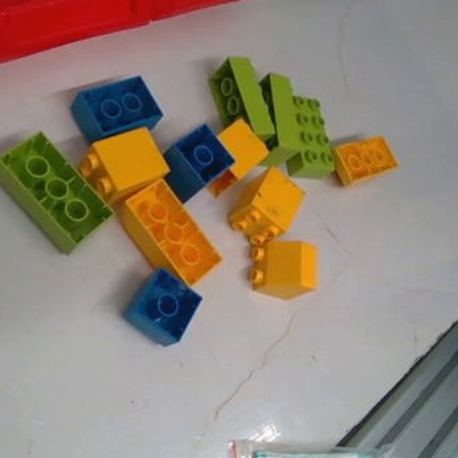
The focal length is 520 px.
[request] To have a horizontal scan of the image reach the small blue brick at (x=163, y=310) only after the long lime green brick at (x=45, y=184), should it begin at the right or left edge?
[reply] left
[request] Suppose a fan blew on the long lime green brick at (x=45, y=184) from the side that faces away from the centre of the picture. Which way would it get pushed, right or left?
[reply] right
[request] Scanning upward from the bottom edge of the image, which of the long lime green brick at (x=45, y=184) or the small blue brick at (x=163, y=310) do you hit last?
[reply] the long lime green brick
